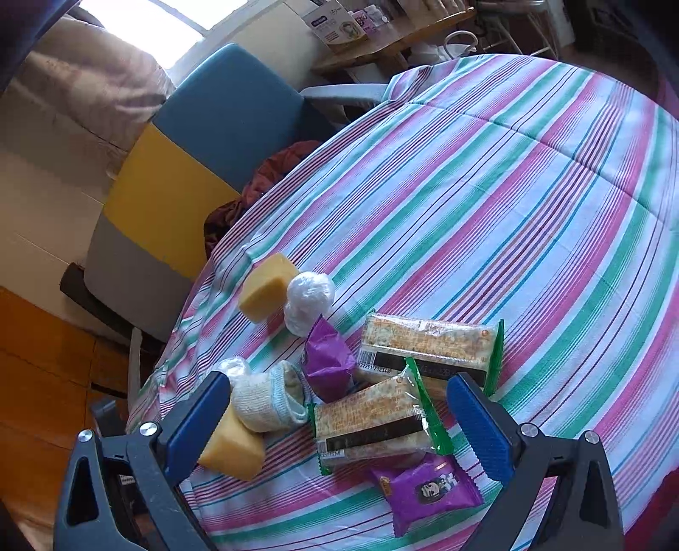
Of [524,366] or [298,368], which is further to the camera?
[298,368]

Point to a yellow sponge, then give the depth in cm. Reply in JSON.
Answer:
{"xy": [231, 449], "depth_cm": 18.2}

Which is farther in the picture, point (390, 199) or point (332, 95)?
point (332, 95)

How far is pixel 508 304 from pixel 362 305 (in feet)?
0.394

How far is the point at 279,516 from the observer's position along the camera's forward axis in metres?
0.178

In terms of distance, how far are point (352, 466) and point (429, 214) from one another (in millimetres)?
220

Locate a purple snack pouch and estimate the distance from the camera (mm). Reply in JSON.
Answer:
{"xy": [327, 365], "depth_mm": 182}

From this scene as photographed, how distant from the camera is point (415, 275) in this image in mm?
203

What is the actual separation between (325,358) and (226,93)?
837 millimetres

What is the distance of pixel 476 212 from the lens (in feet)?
0.617

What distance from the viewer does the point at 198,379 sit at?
12.81 inches

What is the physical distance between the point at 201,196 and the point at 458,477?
0.902 metres

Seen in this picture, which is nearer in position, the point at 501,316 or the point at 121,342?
the point at 501,316

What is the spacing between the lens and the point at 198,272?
33.98 inches

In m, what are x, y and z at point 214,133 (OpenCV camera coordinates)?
(-0.380, -0.503, 0.621)

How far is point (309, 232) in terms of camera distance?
30.4 centimetres

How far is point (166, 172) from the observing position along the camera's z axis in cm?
63.4

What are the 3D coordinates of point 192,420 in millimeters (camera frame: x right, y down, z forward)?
(-52, 44, 75)

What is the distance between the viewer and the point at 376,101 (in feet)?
1.267

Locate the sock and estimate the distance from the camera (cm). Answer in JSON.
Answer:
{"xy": [267, 403], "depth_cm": 19.2}
